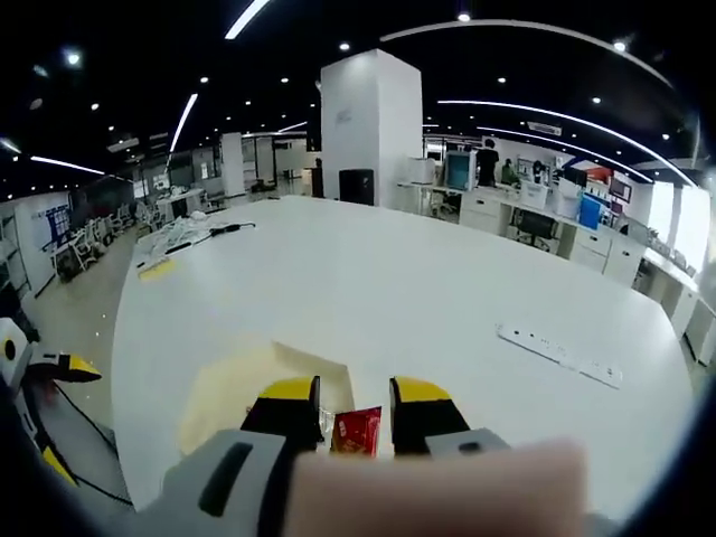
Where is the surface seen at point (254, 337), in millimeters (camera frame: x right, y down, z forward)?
(-162, 103, 346)

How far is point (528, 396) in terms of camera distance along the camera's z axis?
21.8 cm

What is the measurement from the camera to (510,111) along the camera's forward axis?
3.637 metres

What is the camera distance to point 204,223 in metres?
1.052

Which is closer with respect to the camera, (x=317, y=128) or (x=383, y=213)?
(x=383, y=213)

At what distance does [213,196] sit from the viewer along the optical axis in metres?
5.289

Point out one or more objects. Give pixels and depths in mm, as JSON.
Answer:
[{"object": "snack packet", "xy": [357, 431], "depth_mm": 110}, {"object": "tray", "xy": [241, 386], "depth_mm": 251}]

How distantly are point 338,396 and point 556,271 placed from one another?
0.722m

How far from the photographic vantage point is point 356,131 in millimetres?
2559

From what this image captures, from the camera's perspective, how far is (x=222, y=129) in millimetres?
4762

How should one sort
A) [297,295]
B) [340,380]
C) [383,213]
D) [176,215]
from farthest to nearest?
[176,215] → [383,213] → [297,295] → [340,380]

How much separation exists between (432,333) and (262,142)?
657.8cm

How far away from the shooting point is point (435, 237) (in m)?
0.764

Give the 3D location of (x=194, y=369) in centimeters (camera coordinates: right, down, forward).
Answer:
(-24.0, 14.3, 27.0)

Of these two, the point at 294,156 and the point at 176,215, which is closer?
the point at 176,215

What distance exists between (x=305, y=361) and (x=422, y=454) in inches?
9.57

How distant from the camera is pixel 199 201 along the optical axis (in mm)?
4207

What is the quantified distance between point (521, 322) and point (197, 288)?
2.311 ft
